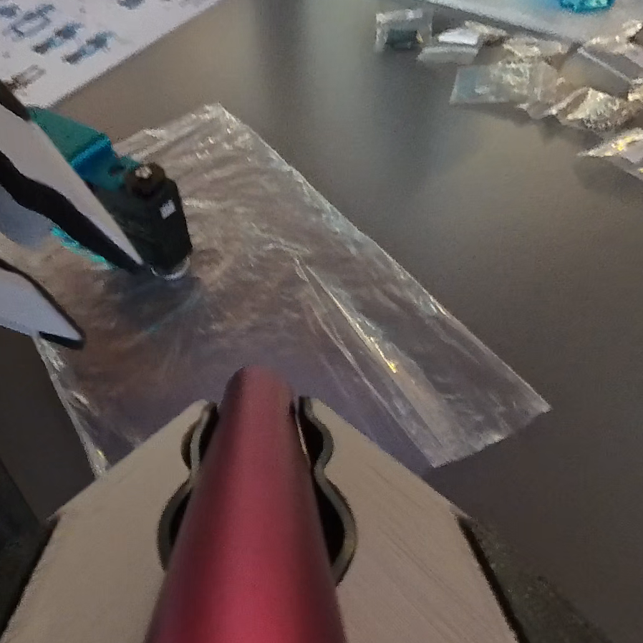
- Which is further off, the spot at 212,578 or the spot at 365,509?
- The spot at 365,509.
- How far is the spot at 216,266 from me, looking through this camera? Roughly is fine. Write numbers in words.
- Thirty-one centimetres.
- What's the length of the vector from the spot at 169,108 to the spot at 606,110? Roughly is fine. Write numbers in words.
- Twenty-seven centimetres.
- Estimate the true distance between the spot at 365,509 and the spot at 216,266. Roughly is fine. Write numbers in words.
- Twenty-four centimetres.
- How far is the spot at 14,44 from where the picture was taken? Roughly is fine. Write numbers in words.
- Fifty-two centimetres.
